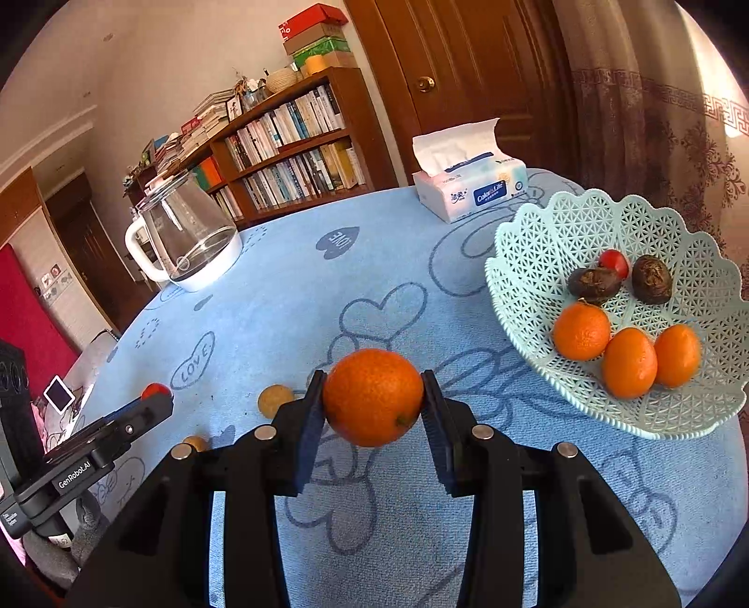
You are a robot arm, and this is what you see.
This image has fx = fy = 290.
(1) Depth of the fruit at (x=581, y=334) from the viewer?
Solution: ~0.129 m
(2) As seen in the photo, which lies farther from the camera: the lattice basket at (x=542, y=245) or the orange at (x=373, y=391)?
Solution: the lattice basket
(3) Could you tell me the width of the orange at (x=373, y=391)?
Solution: ~0.037 m
